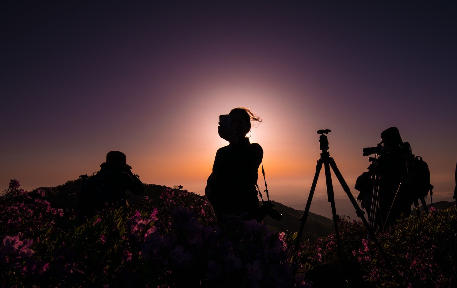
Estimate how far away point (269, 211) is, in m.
2.69
